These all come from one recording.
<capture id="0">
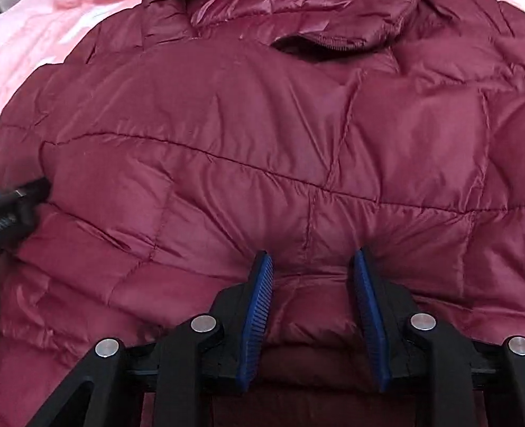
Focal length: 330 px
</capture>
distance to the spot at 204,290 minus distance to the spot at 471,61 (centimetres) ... -3.0
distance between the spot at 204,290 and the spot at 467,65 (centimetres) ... 17.5
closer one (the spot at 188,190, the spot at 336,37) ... spot at 188,190
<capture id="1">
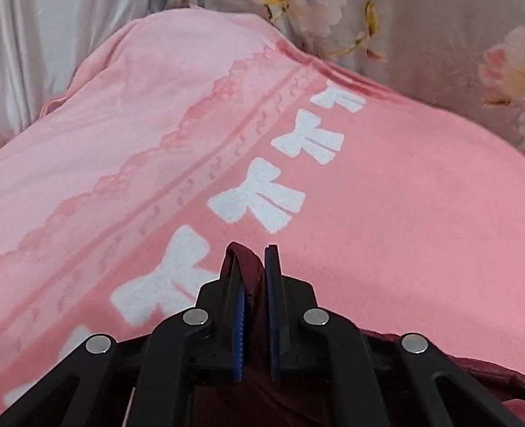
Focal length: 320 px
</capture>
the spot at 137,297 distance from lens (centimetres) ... 27.9
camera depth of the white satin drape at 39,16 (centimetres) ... 32.9
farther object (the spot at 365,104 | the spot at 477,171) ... spot at 365,104
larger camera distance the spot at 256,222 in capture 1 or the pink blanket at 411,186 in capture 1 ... pink blanket at 411,186 in capture 1
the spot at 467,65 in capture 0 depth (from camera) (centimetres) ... 14.4
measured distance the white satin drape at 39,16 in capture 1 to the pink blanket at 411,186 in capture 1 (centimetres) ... 63.1
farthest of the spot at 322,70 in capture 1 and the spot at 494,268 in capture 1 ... spot at 322,70 in capture 1
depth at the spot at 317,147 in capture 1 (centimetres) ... 47.1
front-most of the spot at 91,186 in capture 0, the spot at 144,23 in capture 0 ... spot at 91,186 in capture 0
